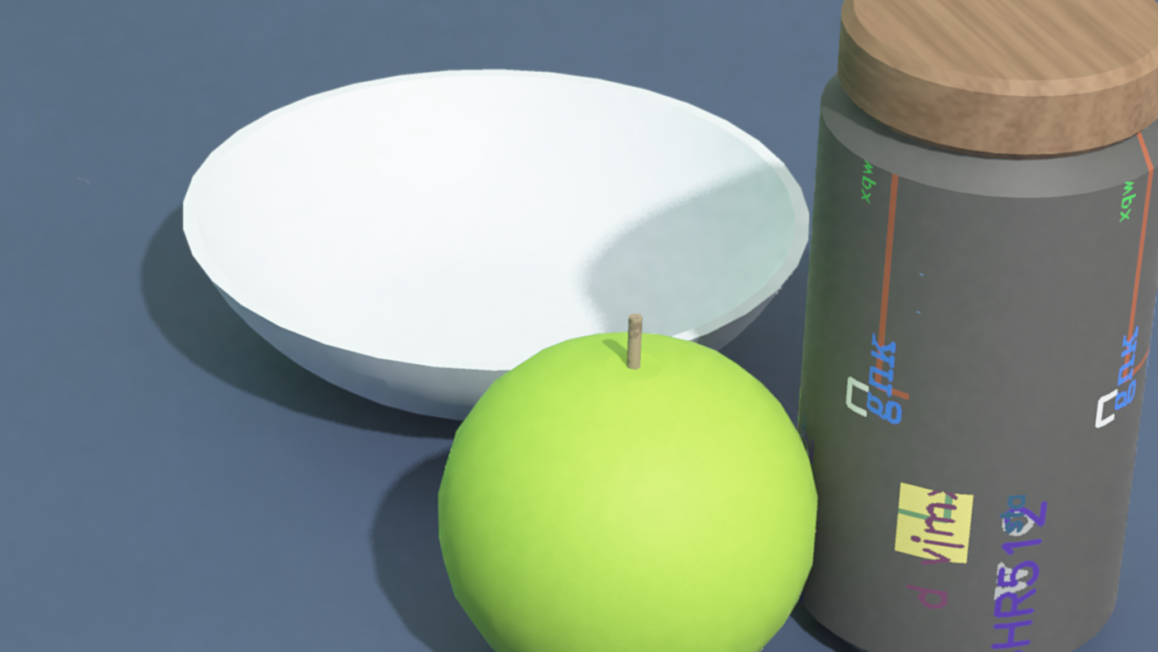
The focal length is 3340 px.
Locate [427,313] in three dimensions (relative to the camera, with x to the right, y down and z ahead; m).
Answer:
(-0.033, -0.003, 0.731)

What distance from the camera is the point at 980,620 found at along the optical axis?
61.3 centimetres

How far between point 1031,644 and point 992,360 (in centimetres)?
6.4

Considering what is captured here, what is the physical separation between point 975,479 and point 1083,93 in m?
0.076

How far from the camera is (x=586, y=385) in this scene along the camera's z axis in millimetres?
593

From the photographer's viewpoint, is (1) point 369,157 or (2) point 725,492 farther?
(1) point 369,157

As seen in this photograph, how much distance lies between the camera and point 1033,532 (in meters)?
0.605

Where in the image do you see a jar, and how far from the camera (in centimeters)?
(979, 319), 58.1 centimeters

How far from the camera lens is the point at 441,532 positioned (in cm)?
60.9

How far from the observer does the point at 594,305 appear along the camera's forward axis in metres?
0.735

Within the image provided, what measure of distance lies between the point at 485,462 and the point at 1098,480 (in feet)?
0.367

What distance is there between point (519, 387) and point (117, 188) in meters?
0.214

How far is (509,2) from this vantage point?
880 mm

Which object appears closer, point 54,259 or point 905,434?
point 905,434

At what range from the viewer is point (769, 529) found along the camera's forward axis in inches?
23.20

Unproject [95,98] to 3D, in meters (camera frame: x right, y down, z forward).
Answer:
(-0.119, -0.056, 0.825)

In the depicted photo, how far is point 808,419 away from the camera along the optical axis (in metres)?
0.619

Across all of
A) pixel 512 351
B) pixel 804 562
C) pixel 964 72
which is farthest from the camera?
pixel 512 351
